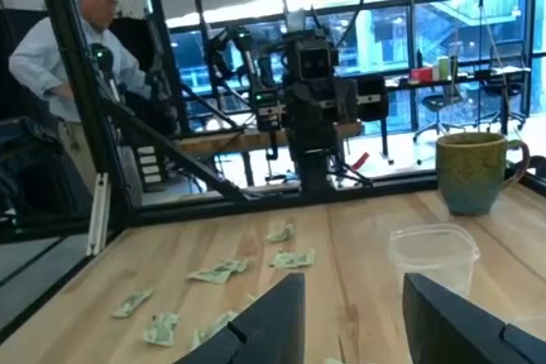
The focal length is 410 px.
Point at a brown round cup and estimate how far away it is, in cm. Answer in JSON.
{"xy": [475, 171], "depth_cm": 57.8}
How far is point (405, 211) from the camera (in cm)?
67.2
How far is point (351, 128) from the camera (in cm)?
59.5
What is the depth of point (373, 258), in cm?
53.2
